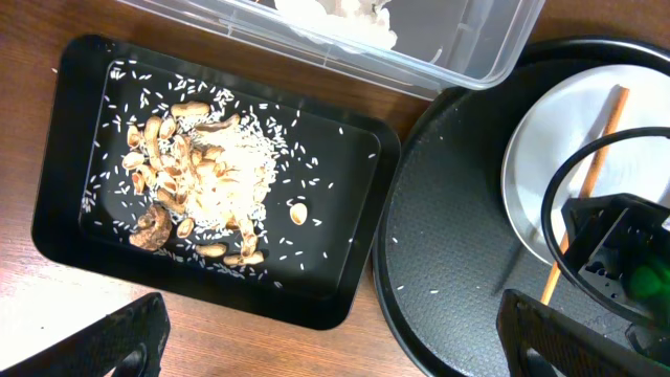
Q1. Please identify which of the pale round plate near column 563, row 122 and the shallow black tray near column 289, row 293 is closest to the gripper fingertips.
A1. The shallow black tray

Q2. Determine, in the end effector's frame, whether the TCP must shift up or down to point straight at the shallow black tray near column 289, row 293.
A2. Down

